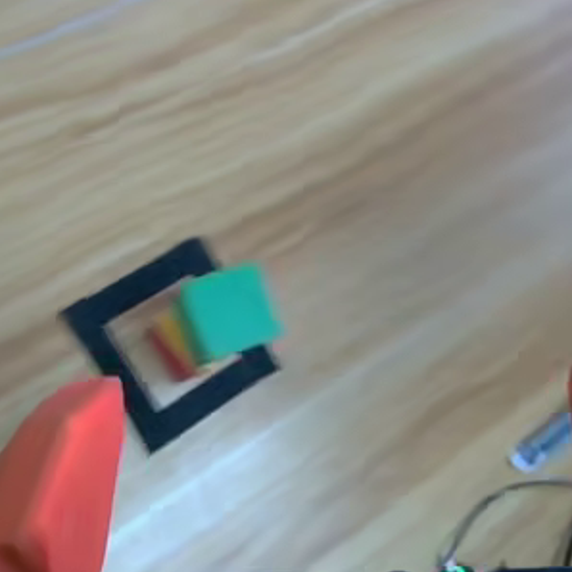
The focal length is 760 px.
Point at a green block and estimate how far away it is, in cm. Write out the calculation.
Position in the image: (229, 313)
Endpoints: (185, 327), (270, 297)
Apparent size = √((270 − 185)² + (327 − 297)²) = 90 px
Actual size ≈ 4.7 cm
Depth = focal length × actual size ÷ apparent size = 760 × 4.7 ÷ 90 = 39.7 cm
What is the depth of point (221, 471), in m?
0.48
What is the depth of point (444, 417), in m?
0.53
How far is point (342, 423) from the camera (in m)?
0.51
